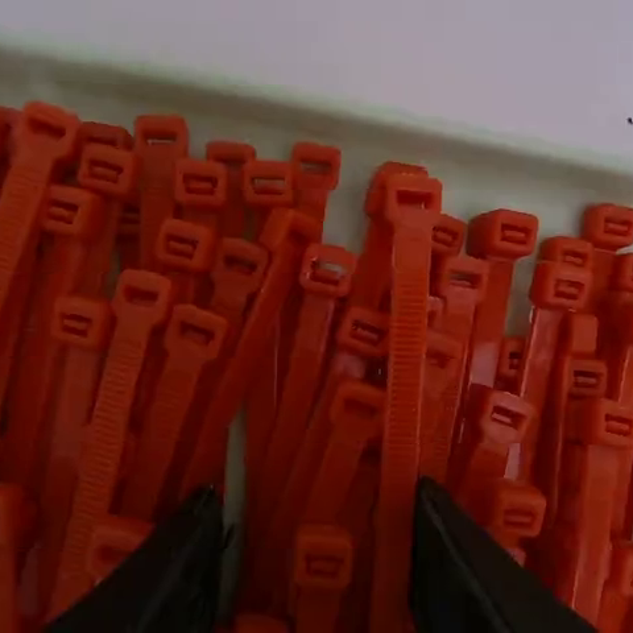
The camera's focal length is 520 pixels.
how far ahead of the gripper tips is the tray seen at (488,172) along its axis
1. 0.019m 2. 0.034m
2.
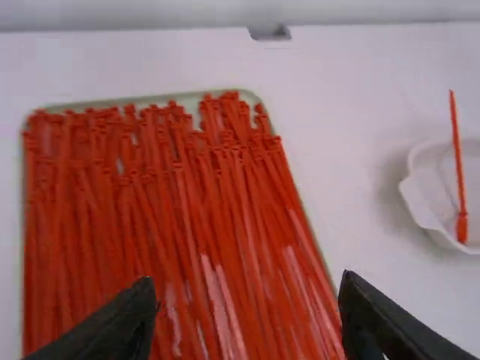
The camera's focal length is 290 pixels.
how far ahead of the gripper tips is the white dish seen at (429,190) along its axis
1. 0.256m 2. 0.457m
1.
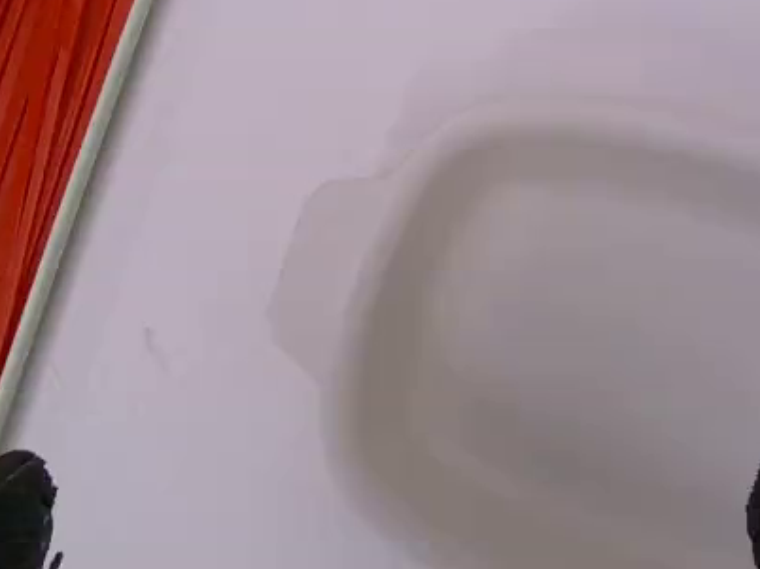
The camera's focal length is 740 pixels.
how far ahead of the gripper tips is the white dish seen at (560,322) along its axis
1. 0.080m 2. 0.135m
2.
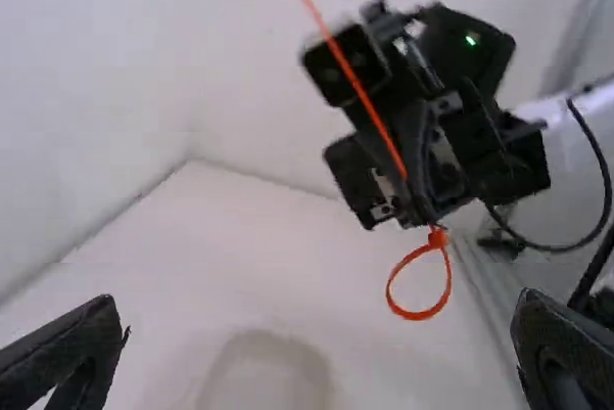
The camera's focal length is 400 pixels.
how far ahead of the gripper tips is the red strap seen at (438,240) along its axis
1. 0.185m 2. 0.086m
2.
